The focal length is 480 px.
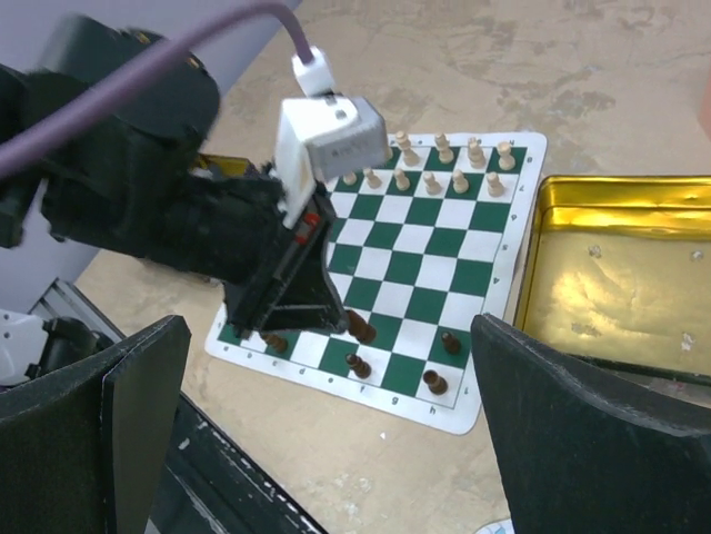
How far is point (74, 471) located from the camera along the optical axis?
0.08 m

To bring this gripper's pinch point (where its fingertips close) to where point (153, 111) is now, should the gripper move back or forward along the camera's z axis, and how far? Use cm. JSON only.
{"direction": "forward", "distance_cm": 4.0}

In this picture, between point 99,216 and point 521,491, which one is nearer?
point 521,491

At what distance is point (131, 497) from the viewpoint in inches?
4.10

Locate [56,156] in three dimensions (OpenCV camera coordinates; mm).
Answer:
(-132, -49, 205)

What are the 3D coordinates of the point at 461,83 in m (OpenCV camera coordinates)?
(0.135, -0.233, 0.625)

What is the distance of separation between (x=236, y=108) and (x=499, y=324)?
772mm

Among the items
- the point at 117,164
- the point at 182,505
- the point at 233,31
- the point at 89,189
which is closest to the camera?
the point at 117,164

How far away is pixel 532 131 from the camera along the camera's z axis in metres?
0.55

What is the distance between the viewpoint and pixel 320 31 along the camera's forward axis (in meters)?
0.81

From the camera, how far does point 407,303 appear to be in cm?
50.2

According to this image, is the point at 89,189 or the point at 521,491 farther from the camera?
the point at 89,189

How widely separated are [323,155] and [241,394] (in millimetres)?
366

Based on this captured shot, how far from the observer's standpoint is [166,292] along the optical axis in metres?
0.66

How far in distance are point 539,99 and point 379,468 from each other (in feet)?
1.44

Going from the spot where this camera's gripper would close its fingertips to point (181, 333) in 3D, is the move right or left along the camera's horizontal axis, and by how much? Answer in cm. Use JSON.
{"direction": "left", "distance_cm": 4.3}

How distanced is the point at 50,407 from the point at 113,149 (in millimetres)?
149

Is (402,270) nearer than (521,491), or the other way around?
(521,491)

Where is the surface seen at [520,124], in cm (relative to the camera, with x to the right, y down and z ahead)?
(18.7, -16.2, 55.8)

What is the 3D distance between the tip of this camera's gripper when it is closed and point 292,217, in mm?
126

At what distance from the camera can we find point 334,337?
0.52 meters

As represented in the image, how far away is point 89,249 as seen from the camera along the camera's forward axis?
0.79 metres

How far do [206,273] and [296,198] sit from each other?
0.07m

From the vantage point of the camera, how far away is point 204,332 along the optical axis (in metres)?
0.59

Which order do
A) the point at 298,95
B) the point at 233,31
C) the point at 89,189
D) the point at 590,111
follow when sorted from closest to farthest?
the point at 89,189 → the point at 590,111 → the point at 298,95 → the point at 233,31

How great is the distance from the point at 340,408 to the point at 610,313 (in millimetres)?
259

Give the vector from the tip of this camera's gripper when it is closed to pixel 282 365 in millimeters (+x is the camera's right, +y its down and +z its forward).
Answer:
(-72, 90, 376)
